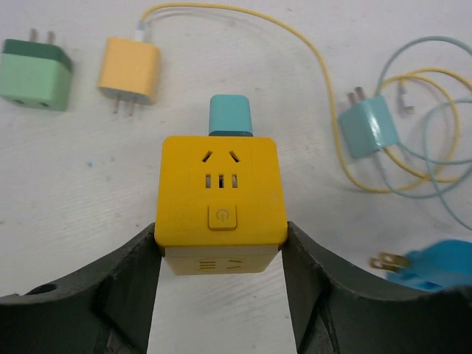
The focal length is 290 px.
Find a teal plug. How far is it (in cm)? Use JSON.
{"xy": [35, 69], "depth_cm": 21.2}
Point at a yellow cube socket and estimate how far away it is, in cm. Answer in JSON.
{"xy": [222, 217], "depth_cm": 12.5}
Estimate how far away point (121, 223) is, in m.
0.232
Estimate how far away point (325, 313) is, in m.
0.081
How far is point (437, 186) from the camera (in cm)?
27.8
